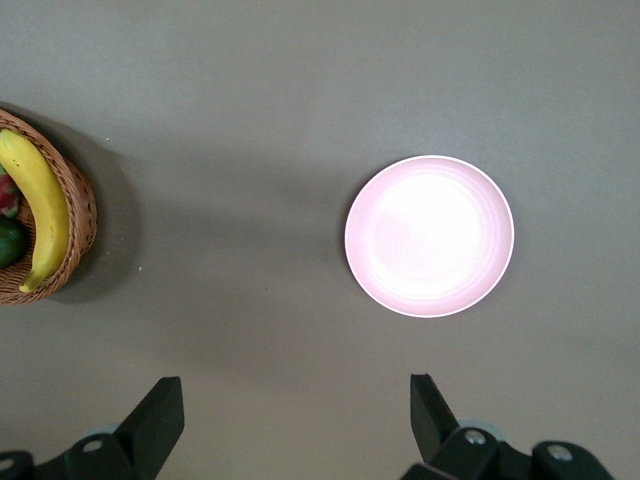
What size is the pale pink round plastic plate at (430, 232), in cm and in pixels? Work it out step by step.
Real span ≈ 19.7 cm
Opposite edges: (345, 236), (513, 236)
Apparent span = 513 - 345 = 168 px
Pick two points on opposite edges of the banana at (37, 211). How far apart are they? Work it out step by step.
Real span ≈ 17.4 cm
Opposite edges: (26, 139), (48, 276)
Apparent span = √((48 - 26)² + (276 - 139)²) = 139 px
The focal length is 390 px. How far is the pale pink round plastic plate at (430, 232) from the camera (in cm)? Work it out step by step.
Depth = focal length × real span / apparent span = 390 × 19.7 / 168 = 45.7 cm
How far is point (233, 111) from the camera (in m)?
0.48
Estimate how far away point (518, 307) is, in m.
0.48
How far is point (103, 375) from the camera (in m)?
0.59
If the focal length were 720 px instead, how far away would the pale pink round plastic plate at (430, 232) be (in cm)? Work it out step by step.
Depth = focal length × real span / apparent span = 720 × 19.7 / 168 = 84.4 cm
